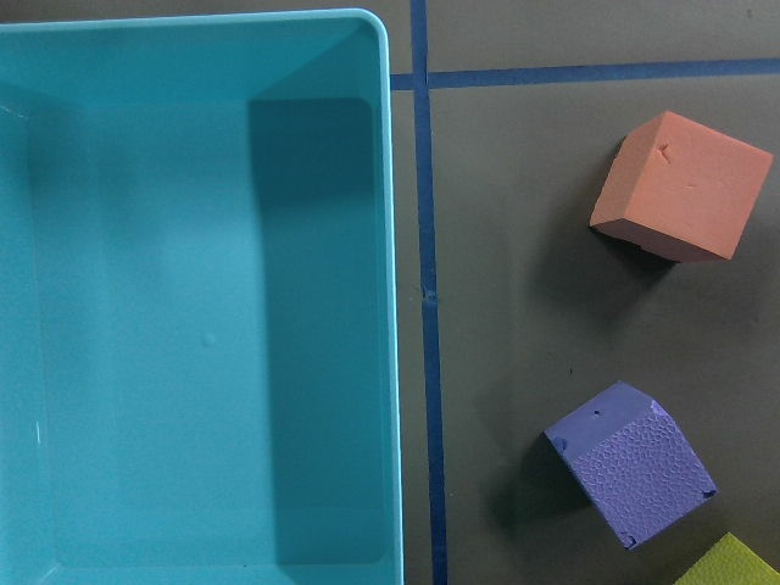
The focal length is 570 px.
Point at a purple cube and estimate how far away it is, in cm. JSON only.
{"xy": [628, 462], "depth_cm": 30.8}
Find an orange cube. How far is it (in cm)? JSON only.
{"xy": [683, 184], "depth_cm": 29.9}
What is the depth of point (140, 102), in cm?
35.2
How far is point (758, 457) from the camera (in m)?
0.365
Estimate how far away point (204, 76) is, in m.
0.314
